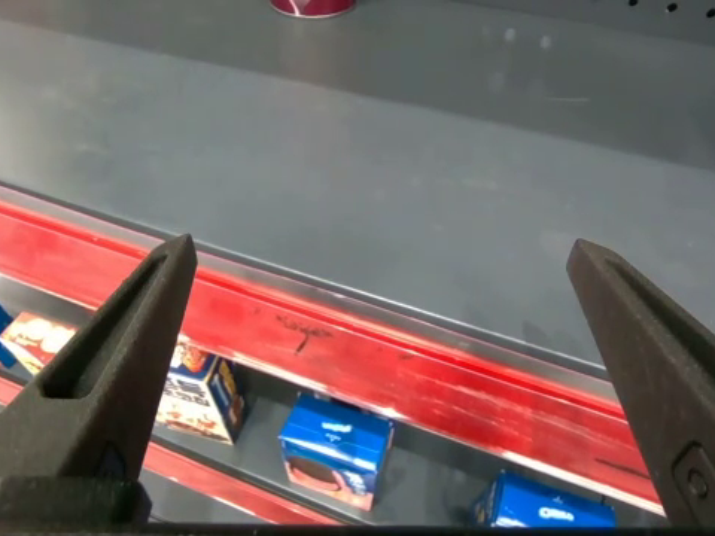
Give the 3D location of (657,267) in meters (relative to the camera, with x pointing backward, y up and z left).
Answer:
(-0.215, 0.000, -0.132)

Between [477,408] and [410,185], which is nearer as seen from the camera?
[477,408]

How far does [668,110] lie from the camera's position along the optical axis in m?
0.295

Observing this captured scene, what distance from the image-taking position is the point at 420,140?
269mm

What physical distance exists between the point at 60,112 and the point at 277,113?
0.127m

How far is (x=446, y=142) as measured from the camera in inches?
10.61

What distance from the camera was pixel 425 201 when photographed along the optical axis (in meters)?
0.239

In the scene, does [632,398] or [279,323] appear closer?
[632,398]

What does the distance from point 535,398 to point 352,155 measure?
15.1cm

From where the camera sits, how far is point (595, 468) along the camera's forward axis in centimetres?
18.9

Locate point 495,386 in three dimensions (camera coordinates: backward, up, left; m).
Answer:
(-0.187, -0.045, -0.053)

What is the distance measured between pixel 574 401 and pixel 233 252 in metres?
0.150

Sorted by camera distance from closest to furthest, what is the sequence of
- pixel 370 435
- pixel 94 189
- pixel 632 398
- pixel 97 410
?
pixel 97 410
pixel 632 398
pixel 94 189
pixel 370 435

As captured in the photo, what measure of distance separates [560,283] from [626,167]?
96 millimetres

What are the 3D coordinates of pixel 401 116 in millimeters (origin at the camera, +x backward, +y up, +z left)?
(-283, 88, -26)

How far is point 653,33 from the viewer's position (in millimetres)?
360

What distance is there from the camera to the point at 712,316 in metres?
0.198

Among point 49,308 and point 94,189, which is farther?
point 49,308

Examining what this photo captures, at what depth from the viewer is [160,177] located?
24.5 cm

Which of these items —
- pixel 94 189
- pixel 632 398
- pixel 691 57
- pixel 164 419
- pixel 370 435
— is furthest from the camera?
pixel 164 419

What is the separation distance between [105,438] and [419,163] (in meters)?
0.212

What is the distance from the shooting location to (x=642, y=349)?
9.2cm

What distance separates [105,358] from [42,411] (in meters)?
0.015
